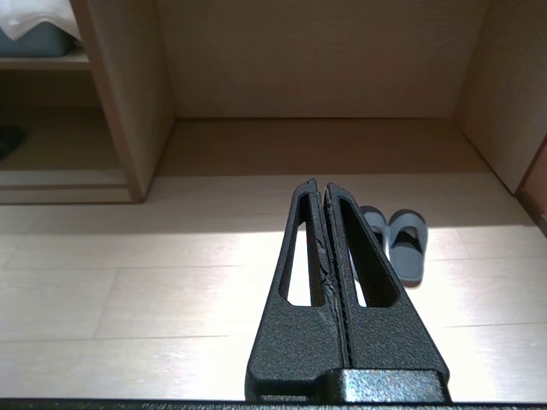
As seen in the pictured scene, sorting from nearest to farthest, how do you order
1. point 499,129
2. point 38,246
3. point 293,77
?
1. point 38,246
2. point 499,129
3. point 293,77

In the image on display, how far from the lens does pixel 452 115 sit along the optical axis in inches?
59.66

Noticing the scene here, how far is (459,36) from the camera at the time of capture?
1319 mm

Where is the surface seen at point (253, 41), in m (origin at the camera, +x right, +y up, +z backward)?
(-0.072, 0.595, -1.340)

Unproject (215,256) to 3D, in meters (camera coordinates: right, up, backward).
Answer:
(-0.151, -0.136, -0.983)

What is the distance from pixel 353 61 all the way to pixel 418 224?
2.386 ft

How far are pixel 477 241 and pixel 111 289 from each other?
97.4cm

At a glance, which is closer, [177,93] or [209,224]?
[209,224]

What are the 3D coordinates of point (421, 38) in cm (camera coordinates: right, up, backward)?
(54.9, 61.6, -132.5)

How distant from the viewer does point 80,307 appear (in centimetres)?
86.9

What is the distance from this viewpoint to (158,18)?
1288 millimetres

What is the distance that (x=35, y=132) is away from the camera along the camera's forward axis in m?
1.317

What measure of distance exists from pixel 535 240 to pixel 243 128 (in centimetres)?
106.2

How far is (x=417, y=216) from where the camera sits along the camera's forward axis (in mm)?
1014

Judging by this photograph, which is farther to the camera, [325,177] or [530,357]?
[325,177]

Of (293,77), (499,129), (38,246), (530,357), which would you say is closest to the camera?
(530,357)

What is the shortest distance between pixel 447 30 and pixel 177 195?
1.125 metres

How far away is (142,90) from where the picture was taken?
3.692ft

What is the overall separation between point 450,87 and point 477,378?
113.6 centimetres

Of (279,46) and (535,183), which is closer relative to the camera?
(535,183)

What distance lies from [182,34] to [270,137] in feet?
1.570

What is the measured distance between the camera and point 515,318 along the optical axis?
82.2 centimetres

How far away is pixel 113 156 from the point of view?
47.08 inches
